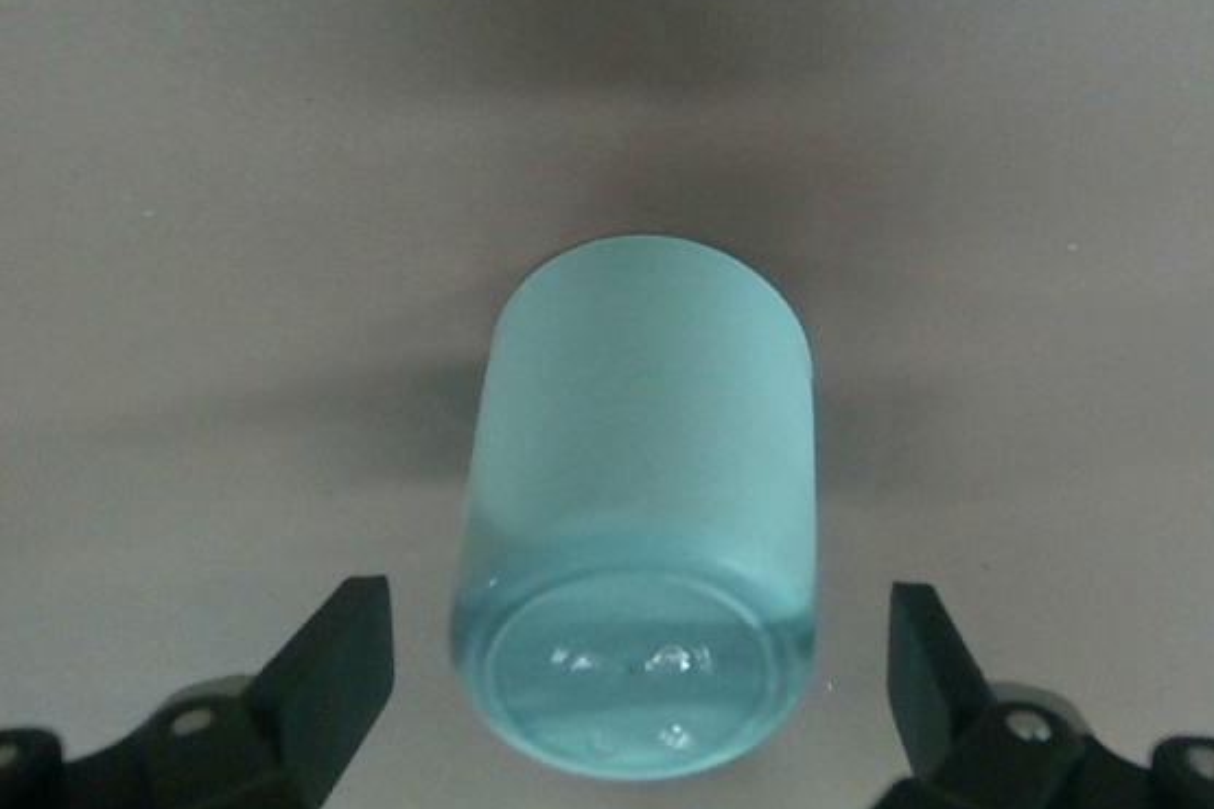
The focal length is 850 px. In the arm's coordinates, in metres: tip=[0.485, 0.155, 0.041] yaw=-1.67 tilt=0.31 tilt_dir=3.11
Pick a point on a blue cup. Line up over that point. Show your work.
Blue cup: pixel (639, 565)
Going straight down, the gripper lands at: (649, 602)
Offset right in the image ≈ 0.001 m
Offset up in the image ≈ 0.039 m
Image right, in the arm's axes = (cos(yaw), sin(yaw)) = (cos(-1.67), sin(-1.67)) = (-0.099, -0.995)
Image up, in the arm's axes = (-sin(yaw), cos(yaw)) = (0.995, -0.099)
Move = offset right × image right + offset up × image up = 0.001 × (-0.099, -0.995) + 0.039 × (0.995, -0.099) = (0.039, -0.005) m
Target = tip + move = (0.485, 0.155) + (0.039, -0.005) = (0.524, 0.150) m
Distance to move = √(0.039² + (-0.005)²) = 0.039 m
Already lined up (within 0.02 m)? 0.039 ≥ 0.02, so no
